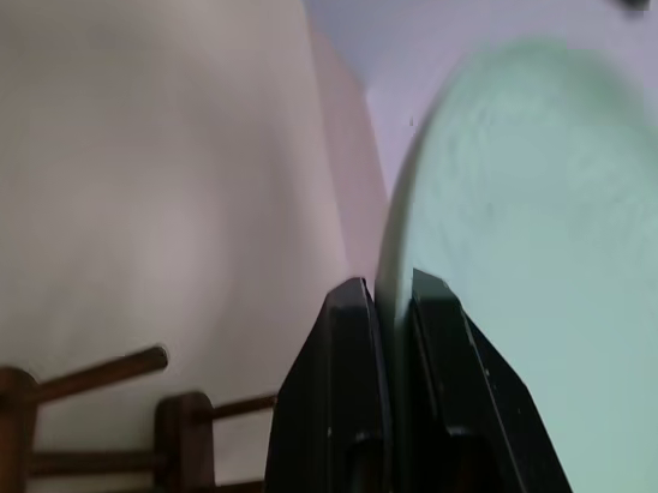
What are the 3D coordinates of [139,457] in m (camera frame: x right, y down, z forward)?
(-0.091, 0.102, 0.223)

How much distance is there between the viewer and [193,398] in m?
0.248

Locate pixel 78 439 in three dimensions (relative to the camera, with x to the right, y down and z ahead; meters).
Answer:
(-0.111, 0.086, 0.206)

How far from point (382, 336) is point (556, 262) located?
105 millimetres

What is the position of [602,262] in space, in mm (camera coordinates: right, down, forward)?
(100, 6, 171)

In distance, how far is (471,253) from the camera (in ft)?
0.428

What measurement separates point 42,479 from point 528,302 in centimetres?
19.6

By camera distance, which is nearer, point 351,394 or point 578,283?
point 351,394

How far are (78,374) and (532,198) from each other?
15.8 cm

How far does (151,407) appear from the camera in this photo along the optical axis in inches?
9.65

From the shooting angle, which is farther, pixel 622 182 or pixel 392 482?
pixel 622 182

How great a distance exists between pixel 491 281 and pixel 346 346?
78 millimetres

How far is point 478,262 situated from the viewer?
0.433ft

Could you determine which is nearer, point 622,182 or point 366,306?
point 366,306

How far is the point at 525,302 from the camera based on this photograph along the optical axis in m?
0.143

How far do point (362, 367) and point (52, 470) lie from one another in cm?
18.3

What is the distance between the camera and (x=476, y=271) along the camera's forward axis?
13.0 centimetres

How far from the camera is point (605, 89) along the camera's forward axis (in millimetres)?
173

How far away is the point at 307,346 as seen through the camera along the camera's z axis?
7.4 cm

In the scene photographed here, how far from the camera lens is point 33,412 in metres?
0.177

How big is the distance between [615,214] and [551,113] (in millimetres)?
51
